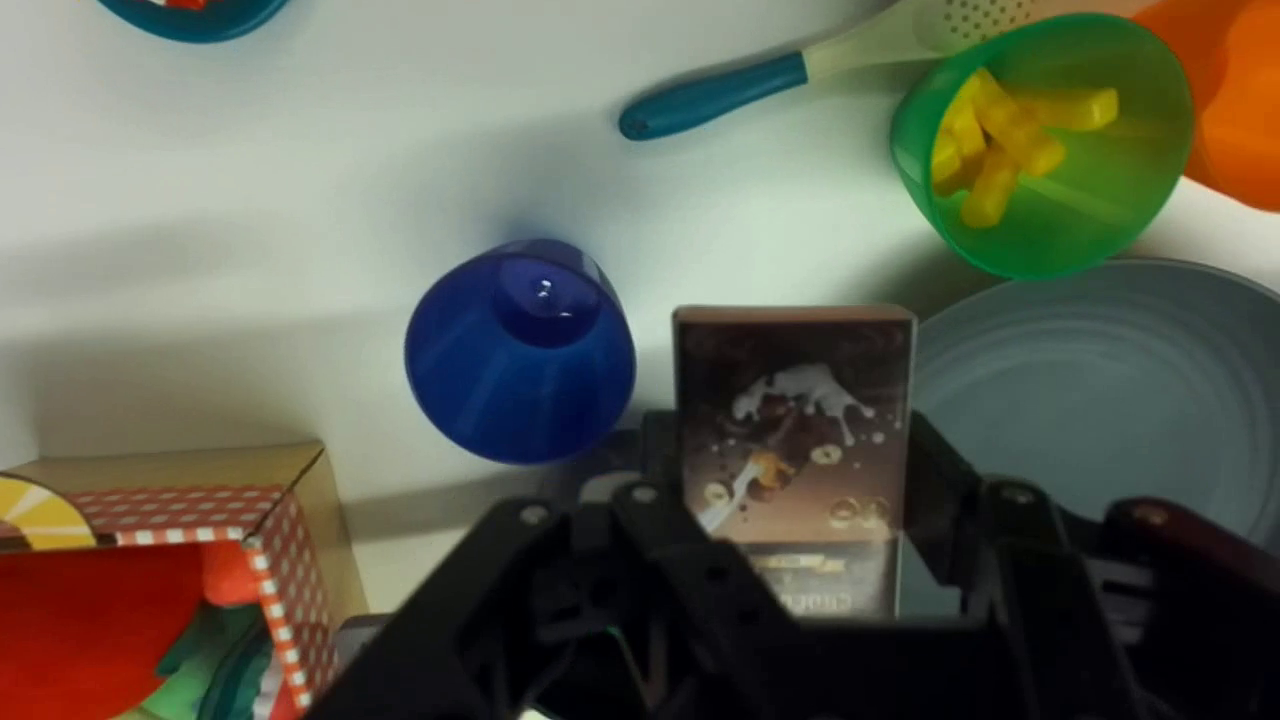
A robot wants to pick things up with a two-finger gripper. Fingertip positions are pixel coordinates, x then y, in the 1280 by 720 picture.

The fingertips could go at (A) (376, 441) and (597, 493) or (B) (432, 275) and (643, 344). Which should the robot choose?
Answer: B

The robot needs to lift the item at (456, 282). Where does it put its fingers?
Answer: [[415, 294], [639, 375]]

